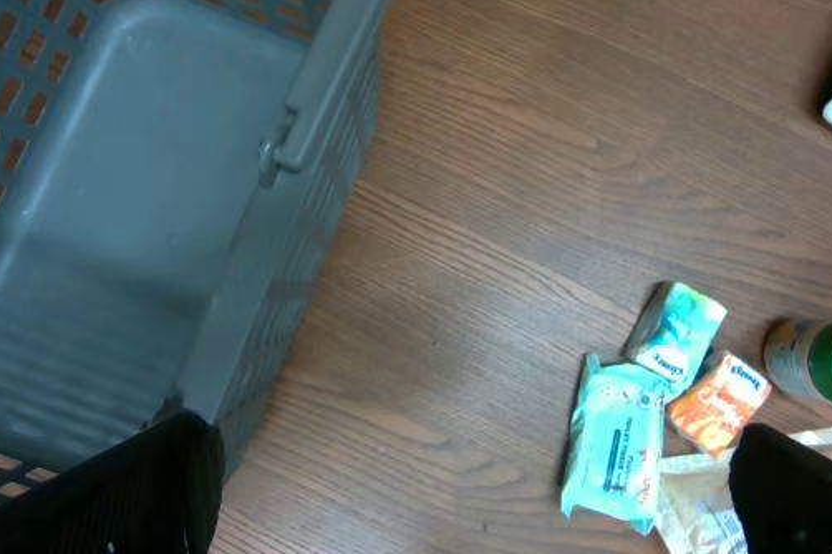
Which way is the grey plastic basket at pixel 159,80, left or right of the gripper jaws?
Answer: left
Give the vertical distance between the gripper's pointing direction and the grey plastic basket at pixel 159,80 in the hand-mounted camera view.
Answer: 0.4 in up
How far forward along the approach axis does the grey plastic basket at pixel 159,80 sit relative to the gripper's fingertips?
Answer: about 14.6 in
